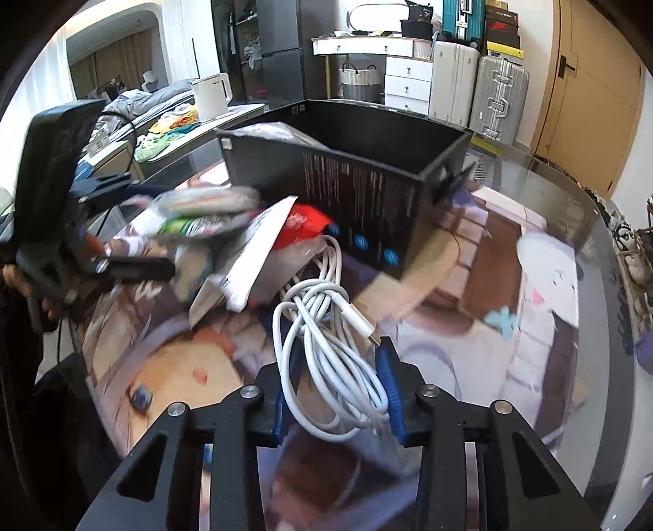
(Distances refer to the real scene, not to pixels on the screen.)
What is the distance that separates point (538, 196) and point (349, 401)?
36.6 centimetres

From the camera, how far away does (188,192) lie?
136 mm

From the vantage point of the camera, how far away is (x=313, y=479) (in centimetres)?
9.0

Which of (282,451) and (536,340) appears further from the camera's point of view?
(536,340)

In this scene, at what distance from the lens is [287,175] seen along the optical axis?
15.3 centimetres

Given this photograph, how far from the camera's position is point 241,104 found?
7.381ft

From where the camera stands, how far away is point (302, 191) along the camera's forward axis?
156 mm

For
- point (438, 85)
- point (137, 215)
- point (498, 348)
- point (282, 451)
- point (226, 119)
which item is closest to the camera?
point (282, 451)

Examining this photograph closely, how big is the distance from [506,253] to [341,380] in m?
0.176

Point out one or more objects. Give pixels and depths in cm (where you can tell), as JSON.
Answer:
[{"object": "black box", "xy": [367, 184], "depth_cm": 12.2}, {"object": "white cable", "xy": [330, 359]}]

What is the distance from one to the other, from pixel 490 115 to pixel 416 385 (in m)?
1.828

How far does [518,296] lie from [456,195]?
0.125 meters

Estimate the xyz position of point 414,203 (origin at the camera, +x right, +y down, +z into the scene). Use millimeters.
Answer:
(36, -38, 112)

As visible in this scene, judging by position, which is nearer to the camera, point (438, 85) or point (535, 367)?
point (535, 367)

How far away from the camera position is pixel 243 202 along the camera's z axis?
141 millimetres

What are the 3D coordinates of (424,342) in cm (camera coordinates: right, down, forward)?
(4.9, 3.4, 13.3)

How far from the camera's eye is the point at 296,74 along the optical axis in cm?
161.2

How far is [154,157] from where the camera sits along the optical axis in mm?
643
